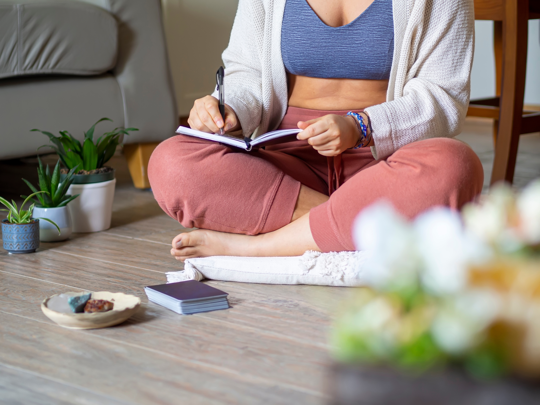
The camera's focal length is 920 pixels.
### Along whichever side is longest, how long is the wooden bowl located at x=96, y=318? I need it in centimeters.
15.8 centimeters

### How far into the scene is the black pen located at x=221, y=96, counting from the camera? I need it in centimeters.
182.3 centimeters

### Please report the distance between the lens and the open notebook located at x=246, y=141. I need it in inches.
68.9 inches

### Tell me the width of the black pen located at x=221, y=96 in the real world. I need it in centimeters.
1.1 centimeters

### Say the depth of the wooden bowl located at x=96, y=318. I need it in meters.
1.516 meters

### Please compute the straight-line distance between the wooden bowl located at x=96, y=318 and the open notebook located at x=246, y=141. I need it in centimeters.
45.7 centimeters

